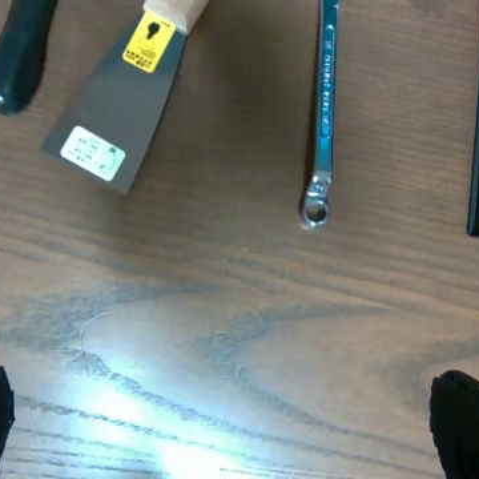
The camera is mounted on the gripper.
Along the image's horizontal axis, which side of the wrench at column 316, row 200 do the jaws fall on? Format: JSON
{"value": "left"}
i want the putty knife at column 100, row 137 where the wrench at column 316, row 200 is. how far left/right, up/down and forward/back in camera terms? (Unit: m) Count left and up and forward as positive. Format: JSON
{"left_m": -0.116, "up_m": -0.032, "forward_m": 0.011}
